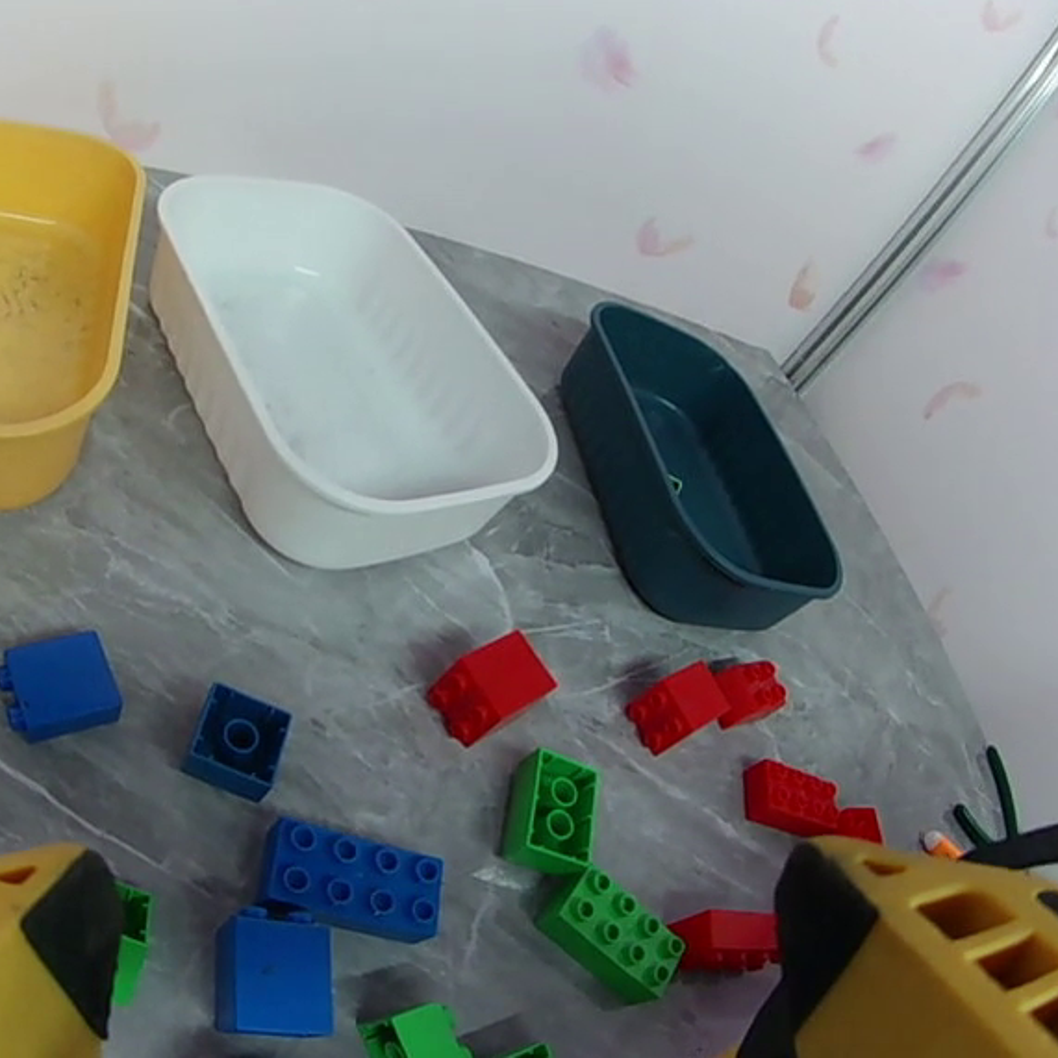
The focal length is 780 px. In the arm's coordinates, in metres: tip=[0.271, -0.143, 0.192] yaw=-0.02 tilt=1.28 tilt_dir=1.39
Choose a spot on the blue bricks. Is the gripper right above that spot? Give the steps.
Blue bricks: at (354, 877)
Spot straight below the gripper: (196, 999)
Offset right in the picture ≈ 0.048 m
Offset up in the picture ≈ 0.052 m
Picture right, in the arm's axes = (cos(yaw), sin(yaw)) = (cos(-0.02), sin(-0.02)) = (1.000, -0.020)
Picture up, in the arm's axes = (-sin(yaw), cos(yaw)) = (0.020, 1.000)
Move = offset right × picture right + offset up × picture up = 0.048 × (1.000, -0.020) + 0.052 × (0.020, 1.000) = (0.049, 0.051) m
New position = tip + move = (0.271, -0.143) + (0.049, 0.051) = (0.320, -0.092) m
Length of the move = √(0.049² + 0.051²) = 0.071 m
Lined up (within 0.02 m)? 0.071 ≥ 0.02, so no
